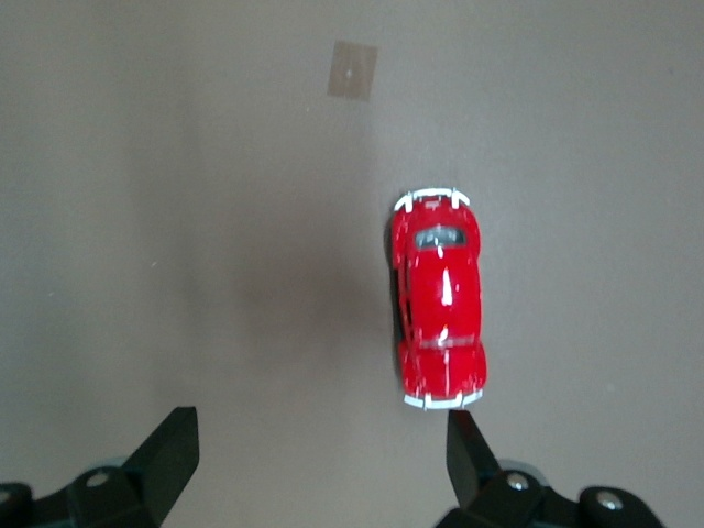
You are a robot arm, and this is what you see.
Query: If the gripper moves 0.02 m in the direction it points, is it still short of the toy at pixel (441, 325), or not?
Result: Yes.
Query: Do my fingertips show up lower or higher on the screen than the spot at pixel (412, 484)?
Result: Higher.
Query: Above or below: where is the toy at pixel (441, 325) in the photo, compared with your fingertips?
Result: Above.
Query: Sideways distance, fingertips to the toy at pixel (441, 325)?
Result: 2.1 in to the right.
